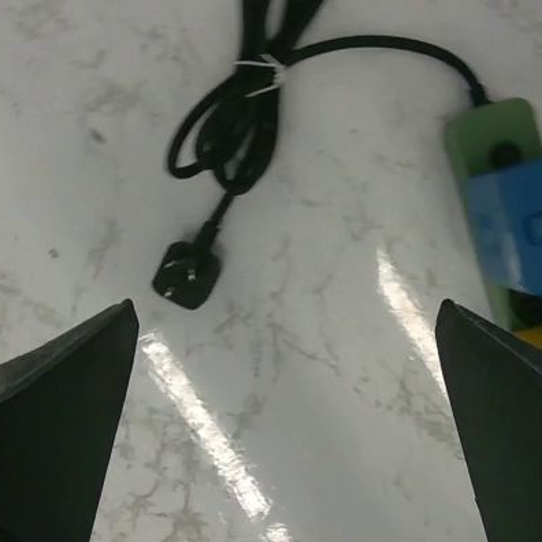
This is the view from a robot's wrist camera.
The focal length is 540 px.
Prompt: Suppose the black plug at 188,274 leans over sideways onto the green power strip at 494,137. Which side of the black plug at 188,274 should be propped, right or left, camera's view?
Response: right

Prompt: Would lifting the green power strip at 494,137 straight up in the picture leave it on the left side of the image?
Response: no

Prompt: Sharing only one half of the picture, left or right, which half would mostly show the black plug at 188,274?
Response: left

